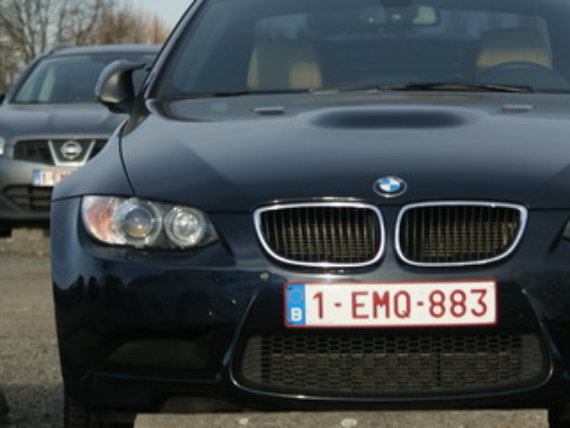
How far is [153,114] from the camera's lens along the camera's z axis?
20.3ft

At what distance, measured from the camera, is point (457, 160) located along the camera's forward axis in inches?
208

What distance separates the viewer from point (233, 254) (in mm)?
5141

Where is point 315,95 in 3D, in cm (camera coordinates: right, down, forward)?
(10, -39, 630)

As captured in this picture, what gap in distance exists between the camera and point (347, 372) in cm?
517

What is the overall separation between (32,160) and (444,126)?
34.0ft

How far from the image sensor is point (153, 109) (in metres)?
6.30

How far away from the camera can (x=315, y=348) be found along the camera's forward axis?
5.16 meters

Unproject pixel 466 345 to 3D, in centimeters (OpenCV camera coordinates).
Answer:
(48, 35, 513)

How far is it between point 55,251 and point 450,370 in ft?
3.87

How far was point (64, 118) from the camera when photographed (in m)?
15.9

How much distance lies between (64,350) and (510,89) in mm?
1834

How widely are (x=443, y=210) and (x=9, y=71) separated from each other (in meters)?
61.0

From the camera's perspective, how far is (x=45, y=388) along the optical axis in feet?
23.9

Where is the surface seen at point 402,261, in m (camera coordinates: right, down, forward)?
(0.31, 0.13, 5.07)

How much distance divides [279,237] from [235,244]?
120mm

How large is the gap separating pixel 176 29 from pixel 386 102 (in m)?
1.17

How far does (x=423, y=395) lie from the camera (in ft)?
17.0
